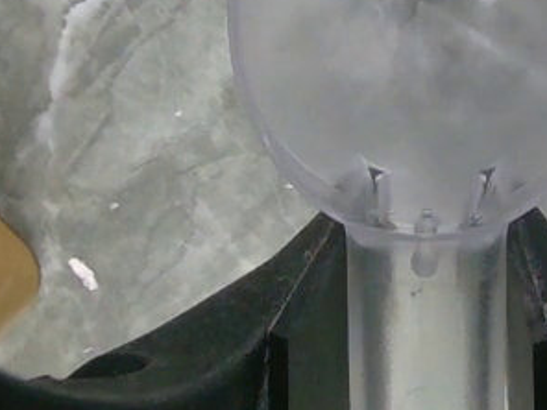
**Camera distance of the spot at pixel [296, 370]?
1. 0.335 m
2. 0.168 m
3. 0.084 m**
3

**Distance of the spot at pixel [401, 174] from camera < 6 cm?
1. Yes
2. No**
2

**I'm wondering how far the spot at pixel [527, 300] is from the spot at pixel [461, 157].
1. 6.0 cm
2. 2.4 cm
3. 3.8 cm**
3

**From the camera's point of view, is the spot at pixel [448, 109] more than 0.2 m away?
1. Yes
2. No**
2

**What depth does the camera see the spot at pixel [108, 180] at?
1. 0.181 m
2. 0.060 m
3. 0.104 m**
1

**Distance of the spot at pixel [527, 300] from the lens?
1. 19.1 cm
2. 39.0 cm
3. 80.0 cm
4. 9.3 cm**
4

